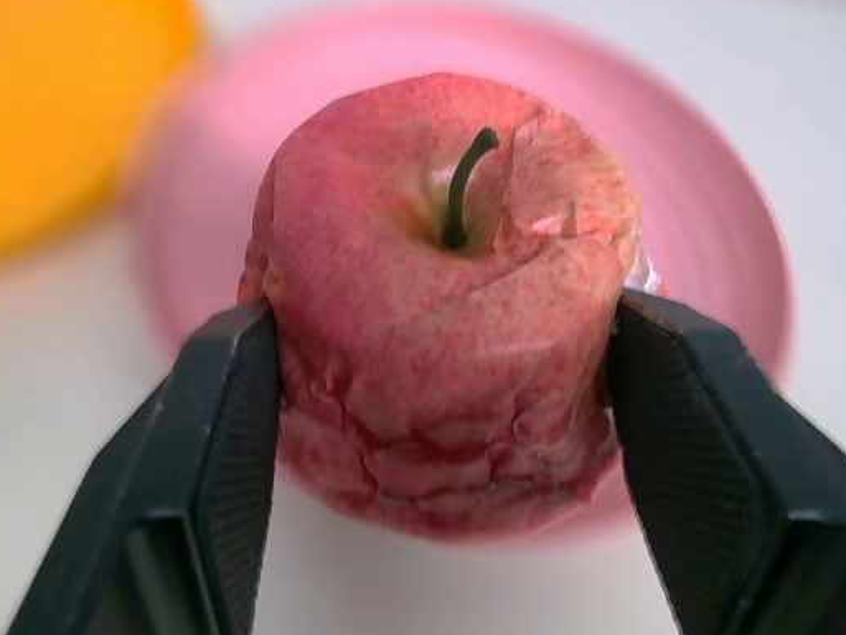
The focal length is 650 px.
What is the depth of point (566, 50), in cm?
25.7
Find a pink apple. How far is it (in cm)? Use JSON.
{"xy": [447, 294], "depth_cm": 7.9}
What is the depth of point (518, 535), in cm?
9.3
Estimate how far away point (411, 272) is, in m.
0.082
